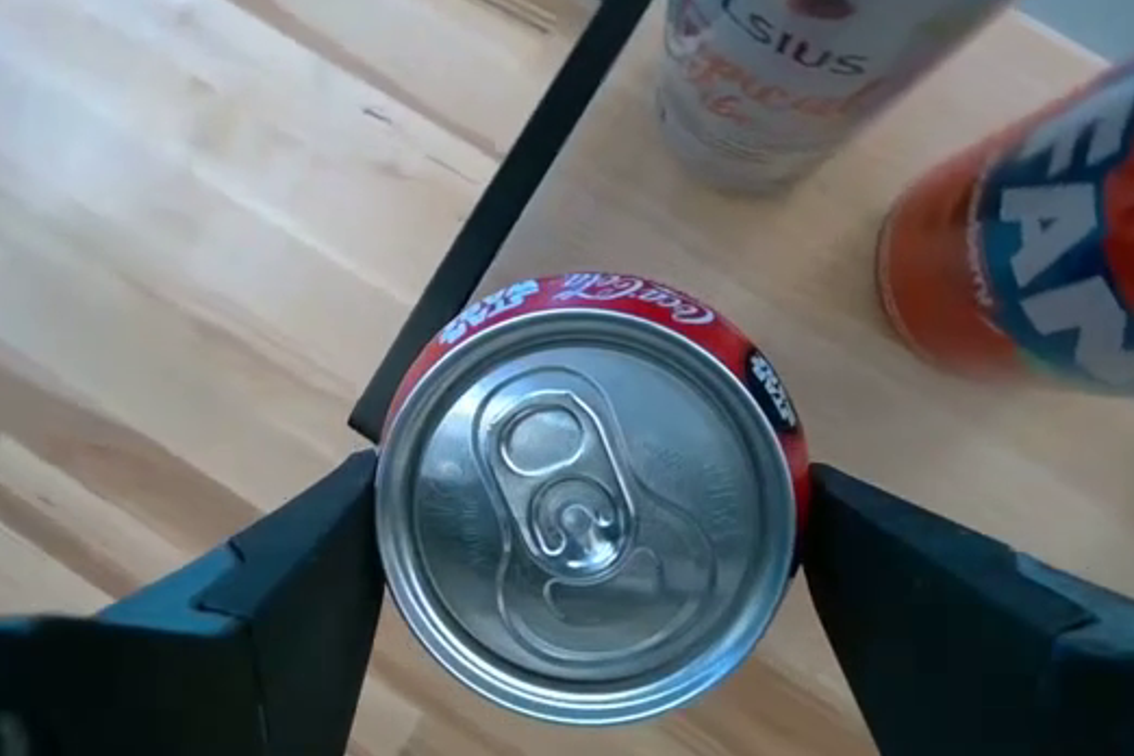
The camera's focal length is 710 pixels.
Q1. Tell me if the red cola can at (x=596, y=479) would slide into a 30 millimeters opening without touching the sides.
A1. no

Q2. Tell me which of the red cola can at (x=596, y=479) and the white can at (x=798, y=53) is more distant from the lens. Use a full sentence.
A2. Seen from the camera, of the red cola can at (x=596, y=479) and the white can at (x=798, y=53) the further one is the white can.

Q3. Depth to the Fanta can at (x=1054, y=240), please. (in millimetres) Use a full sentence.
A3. Seen from the camera, the Fanta can at (x=1054, y=240) lies at a depth of 121 millimeters.

